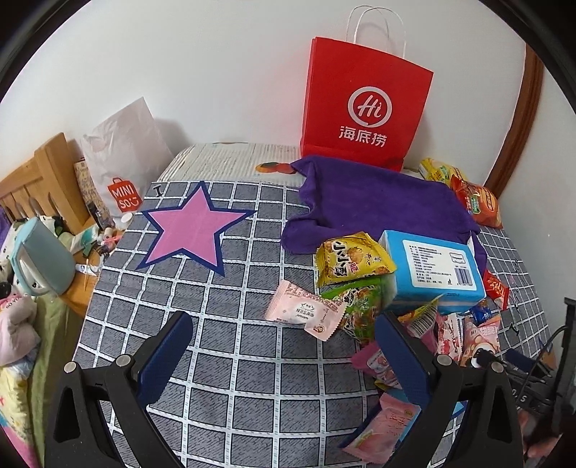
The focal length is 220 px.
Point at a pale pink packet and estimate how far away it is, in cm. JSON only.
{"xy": [292, 304], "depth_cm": 22.3}
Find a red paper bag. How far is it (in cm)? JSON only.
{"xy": [364, 95], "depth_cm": 29.9}
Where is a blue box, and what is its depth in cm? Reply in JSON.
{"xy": [432, 267], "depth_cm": 21.4}
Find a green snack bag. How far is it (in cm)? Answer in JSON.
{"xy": [360, 296], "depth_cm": 20.7}
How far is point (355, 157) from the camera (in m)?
0.41
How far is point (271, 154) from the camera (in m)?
0.46
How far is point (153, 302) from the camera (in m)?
0.22
